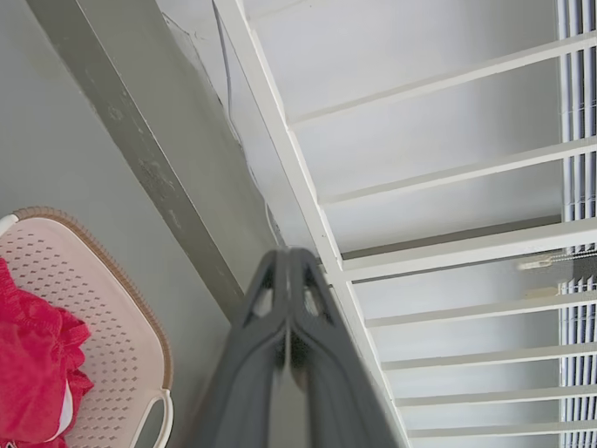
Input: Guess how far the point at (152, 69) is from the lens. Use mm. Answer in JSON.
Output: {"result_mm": 733}
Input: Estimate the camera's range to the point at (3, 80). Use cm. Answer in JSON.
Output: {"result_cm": 52.2}
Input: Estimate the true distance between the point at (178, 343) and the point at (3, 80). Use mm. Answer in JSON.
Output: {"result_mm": 484}
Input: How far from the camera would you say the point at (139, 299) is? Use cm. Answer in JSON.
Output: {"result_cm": 48.8}
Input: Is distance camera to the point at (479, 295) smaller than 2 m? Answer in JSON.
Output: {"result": true}
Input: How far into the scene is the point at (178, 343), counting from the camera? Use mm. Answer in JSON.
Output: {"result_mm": 744}
